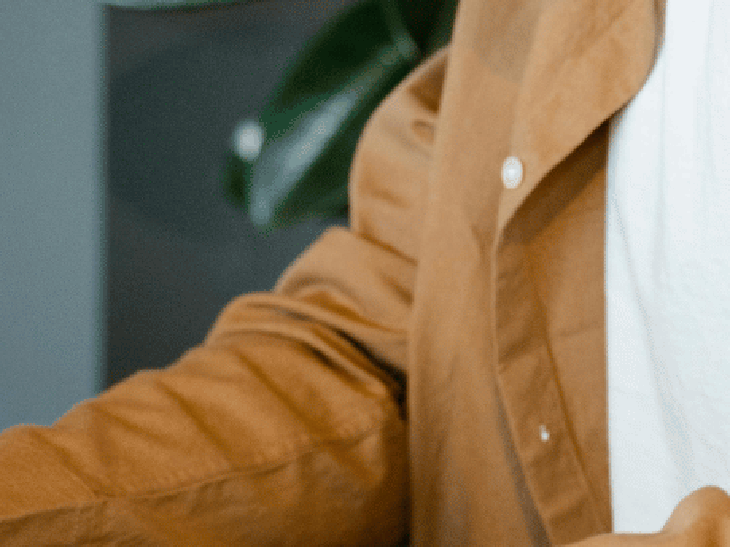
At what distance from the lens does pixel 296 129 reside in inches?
70.8

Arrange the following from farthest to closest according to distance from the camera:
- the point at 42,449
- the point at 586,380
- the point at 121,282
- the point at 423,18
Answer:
1. the point at 121,282
2. the point at 423,18
3. the point at 586,380
4. the point at 42,449

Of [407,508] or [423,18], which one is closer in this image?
[407,508]

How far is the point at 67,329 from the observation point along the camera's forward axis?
2088mm

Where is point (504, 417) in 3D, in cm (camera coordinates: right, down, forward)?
(9, 9, 105)

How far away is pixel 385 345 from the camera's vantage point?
3.57ft

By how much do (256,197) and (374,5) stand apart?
243mm

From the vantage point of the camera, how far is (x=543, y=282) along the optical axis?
1.04m

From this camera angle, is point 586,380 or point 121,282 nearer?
point 586,380

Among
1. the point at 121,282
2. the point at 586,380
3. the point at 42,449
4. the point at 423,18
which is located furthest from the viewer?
the point at 121,282

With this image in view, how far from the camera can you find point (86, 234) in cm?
203

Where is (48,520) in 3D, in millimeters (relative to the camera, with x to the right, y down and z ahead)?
(-158, 123, 837)

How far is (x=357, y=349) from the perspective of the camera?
1096 millimetres

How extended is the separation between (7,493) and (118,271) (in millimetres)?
1224

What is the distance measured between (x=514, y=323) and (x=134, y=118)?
1.06m

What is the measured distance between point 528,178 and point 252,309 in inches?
8.1

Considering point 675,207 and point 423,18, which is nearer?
point 675,207

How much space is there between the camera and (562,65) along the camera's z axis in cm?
102

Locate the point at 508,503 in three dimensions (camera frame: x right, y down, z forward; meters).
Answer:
(0.09, 0.14, 1.06)

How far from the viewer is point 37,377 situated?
2136 millimetres

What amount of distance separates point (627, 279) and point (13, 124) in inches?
49.6

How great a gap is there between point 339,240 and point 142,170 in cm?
92

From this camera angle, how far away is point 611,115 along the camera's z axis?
40.1 inches
